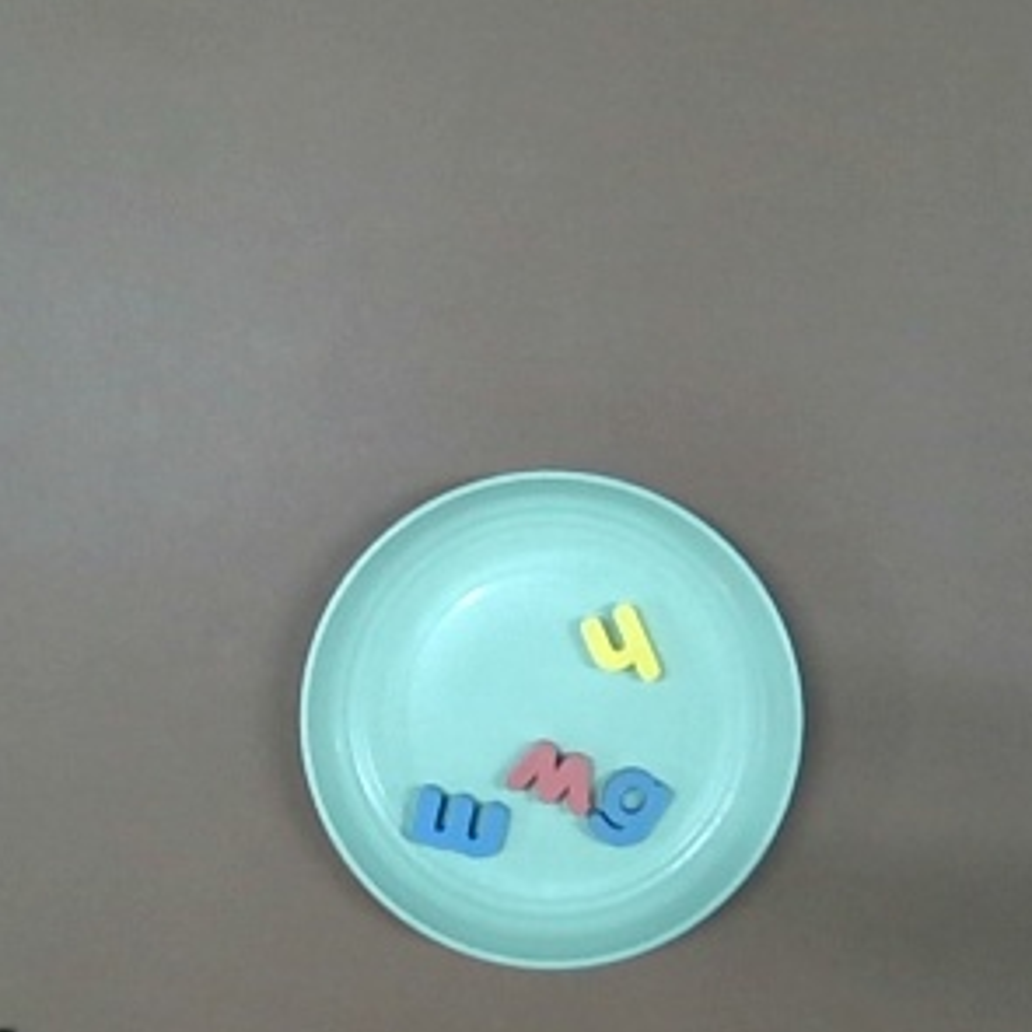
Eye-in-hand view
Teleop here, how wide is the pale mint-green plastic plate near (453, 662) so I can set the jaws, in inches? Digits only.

7.8

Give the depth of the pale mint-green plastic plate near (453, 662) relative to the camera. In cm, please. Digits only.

56.0

